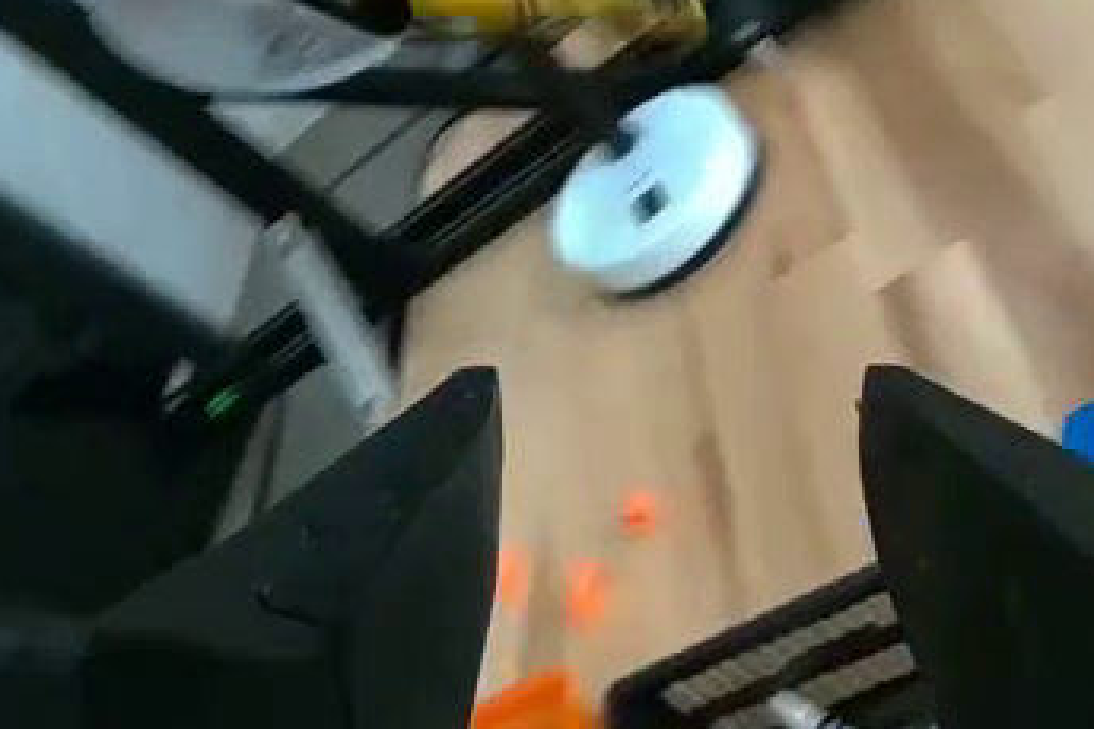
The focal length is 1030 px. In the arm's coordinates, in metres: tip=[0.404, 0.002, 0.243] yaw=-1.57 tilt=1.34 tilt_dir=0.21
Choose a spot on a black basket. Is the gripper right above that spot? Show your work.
Black basket: pixel (822, 647)
Where the gripper would land: below the image
Error right in the image: about -0.097 m
Error up in the image: about 0.098 m
Image right, in the arm's axes = (cos(yaw), sin(yaw)) = (cos(-1.57), sin(-1.57)) = (0.001, -1.000)
Image up, in the arm's axes = (-sin(yaw), cos(yaw)) = (1.000, 0.001)
Move = error right * image right + error up * image up = -0.097 * (0.001, -1.000) + 0.098 * (1.000, 0.001) = (0.098, 0.097) m
New position = tip + move = (0.404, 0.002) + (0.098, 0.097) = (0.502, 0.099) m
Length of the move = sqrt(0.098^2 + 0.097^2) = 0.138 m
Lined up (within 0.02 m)? 0.138 >= 0.02, so no
